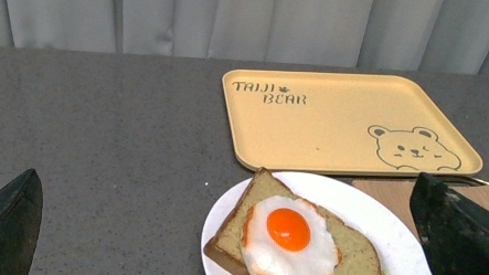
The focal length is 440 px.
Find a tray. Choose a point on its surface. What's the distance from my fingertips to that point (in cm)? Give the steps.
Where the fingertips would meet: pixel (221, 197), depth ≈ 10.2 cm
Tray: pixel (321, 123), depth ≈ 61.1 cm
Forward = object depth - fingertip depth = 61.1 - 10.2 = 50.9 cm
Right of the fingertips ≈ 18.4 cm
Down from the fingertips ≈ 0.4 cm
Total distance = sqrt(forward^2 + right^2 + down^2) = sqrt(50.9^2 + 18.4^2 + 0.4^2) = 54.1 cm
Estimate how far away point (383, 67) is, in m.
0.764
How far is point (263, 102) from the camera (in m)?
0.645
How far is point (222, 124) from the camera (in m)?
0.598
